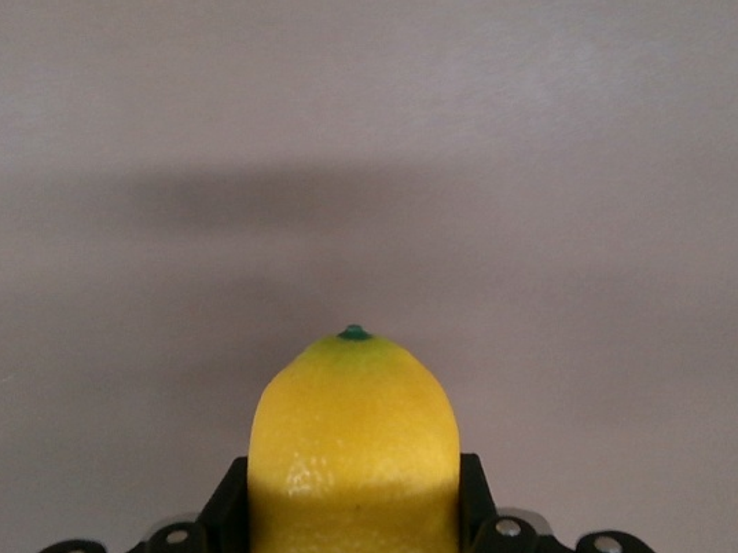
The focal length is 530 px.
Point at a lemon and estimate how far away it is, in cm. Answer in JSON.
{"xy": [355, 454], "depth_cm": 12.4}
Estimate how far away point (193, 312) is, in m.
0.280
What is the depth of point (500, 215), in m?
0.264
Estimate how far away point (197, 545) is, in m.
0.109
